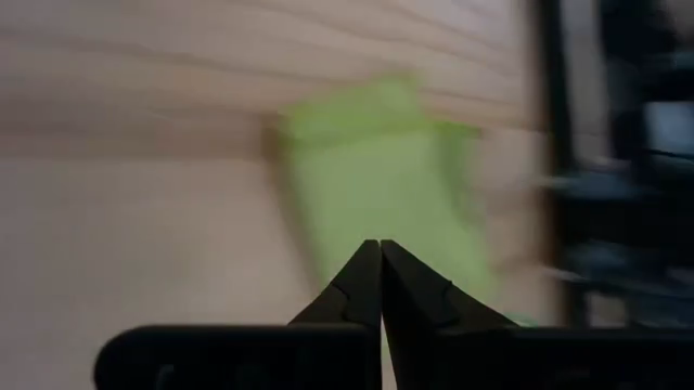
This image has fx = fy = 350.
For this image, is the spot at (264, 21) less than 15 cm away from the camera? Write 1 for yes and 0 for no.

0

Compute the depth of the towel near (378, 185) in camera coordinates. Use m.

Roughly 0.246 m.

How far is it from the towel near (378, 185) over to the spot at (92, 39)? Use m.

Around 0.174 m, point to point.

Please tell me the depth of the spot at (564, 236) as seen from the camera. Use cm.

Close to 41.3 cm.

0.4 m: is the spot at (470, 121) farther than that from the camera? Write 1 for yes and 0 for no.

0

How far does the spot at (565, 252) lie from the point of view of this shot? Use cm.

Somewhere near 41.4 cm.

